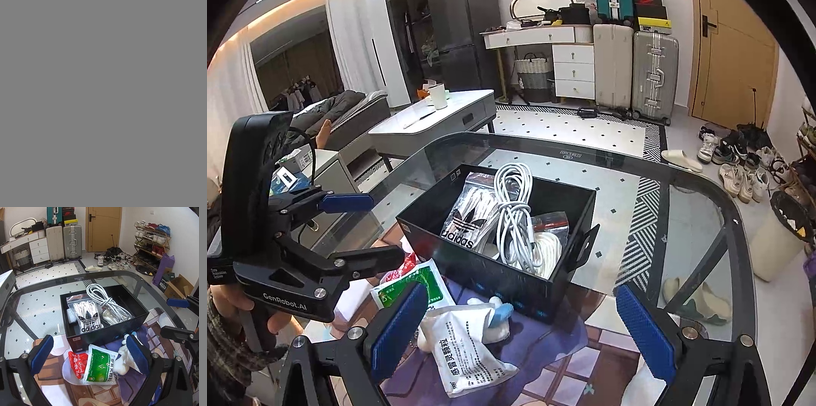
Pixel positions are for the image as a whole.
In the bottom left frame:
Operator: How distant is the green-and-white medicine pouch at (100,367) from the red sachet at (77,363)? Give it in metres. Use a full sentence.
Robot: The Euclidean distance from the red sachet at (77,363) to the green-and-white medicine pouch at (100,367) measures 0.042 m.
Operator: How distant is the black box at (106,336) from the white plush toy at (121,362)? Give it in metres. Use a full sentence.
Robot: The Euclidean distance from the white plush toy at (121,362) to the black box at (106,336) measures 0.066 m.
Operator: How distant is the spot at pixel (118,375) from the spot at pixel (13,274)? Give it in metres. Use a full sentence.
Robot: The Euclidean distance from the spot at pixel (13,274) to the spot at pixel (118,375) measures 1.269 m.
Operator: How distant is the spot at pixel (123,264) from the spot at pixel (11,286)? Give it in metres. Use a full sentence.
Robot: The Euclidean distance from the spot at pixel (11,286) to the spot at pixel (123,264) measures 1.588 m.
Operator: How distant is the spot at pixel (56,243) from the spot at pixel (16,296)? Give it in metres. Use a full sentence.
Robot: The Euclidean distance from the spot at pixel (16,296) to the spot at pixel (56,243) measures 1.515 m.
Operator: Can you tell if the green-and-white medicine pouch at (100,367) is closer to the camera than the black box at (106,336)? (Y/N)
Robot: Y
